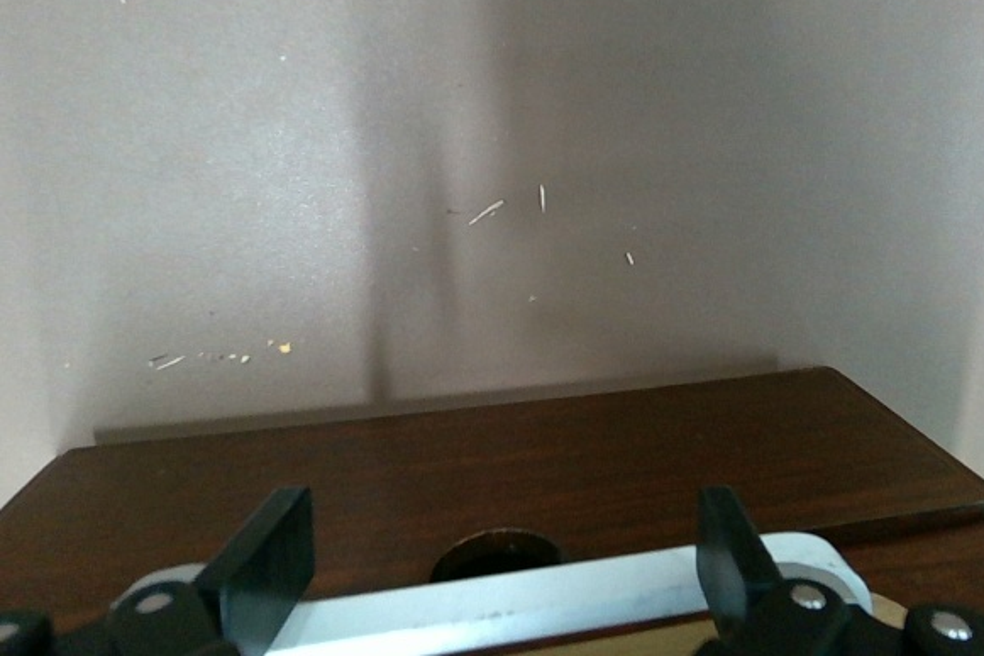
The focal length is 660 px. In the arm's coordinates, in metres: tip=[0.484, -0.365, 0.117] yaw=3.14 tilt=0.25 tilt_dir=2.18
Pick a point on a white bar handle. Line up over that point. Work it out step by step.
White bar handle: pixel (559, 595)
Where the gripper would land: (506, 504)
Gap right in the picture ≈ 0.008 m
Gap up in the picture ≈ 0.000 m
Picture right, in the arm's axes = (cos(yaw), sin(yaw)) = (cos(3.14), sin(3.14)) = (-1.000, 0.002)
Picture up, in the arm's axes = (-sin(yaw), cos(yaw)) = (-0.002, -1.000)
Move = gap right × picture right + gap up × picture up = 0.008 × (-1.000, 0.002) + 0.000 × (-0.002, -1.000) = (-0.008, 0.000) m
Goal = tip + move = (0.484, -0.365) + (-0.008, 0.000) = (0.476, -0.365) m
Length of the move = √((-0.008)² + 0.000²) = 0.008 m
Lined up to begin with (within 0.02 m)? 0.008 < 0.02, so yes
